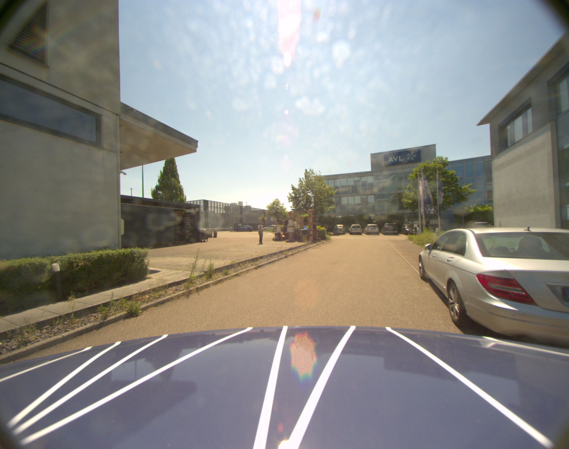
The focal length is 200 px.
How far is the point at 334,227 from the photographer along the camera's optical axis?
116 feet

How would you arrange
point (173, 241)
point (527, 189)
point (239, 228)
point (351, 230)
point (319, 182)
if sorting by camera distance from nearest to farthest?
point (527, 189)
point (173, 241)
point (351, 230)
point (319, 182)
point (239, 228)

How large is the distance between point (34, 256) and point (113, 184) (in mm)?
2384

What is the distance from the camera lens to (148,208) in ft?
47.7

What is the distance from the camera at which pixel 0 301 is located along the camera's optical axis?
3.25m

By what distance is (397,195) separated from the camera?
35.8 metres

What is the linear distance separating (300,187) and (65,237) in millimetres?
27983

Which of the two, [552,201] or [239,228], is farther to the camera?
[239,228]

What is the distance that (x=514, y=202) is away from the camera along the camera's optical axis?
12.2 m

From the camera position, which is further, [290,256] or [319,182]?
[319,182]

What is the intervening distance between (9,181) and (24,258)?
5.33 ft

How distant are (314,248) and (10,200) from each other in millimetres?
13545

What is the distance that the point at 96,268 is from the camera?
439 cm

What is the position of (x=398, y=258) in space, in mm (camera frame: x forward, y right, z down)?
(9667, 5480, 1541)

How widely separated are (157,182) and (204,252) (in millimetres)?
13692

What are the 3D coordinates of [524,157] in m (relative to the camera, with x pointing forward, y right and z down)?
(11.29, 13.49, -3.92)

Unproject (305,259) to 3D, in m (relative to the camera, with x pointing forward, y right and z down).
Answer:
(10.24, 1.00, 1.69)

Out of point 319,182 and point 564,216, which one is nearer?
point 564,216

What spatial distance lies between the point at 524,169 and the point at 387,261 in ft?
34.3

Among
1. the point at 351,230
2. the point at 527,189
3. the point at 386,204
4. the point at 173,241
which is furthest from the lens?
the point at 386,204

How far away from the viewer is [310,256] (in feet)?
37.1

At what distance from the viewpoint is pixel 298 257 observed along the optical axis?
10908mm

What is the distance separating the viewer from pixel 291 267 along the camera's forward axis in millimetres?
8369
